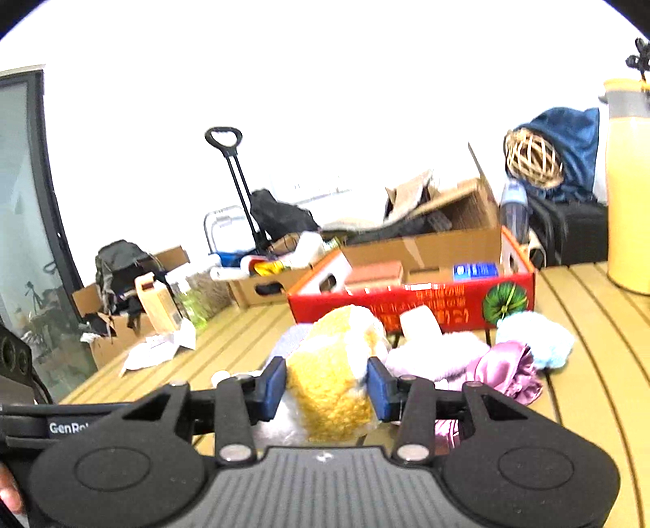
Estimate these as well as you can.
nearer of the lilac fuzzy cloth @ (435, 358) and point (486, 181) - The lilac fuzzy cloth @ (435, 358).
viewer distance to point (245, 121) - 1106 millimetres.
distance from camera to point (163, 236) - 1539 millimetres.
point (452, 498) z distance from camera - 42 millimetres.
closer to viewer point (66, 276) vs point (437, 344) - Point (437, 344).
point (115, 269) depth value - 1348 millimetres.
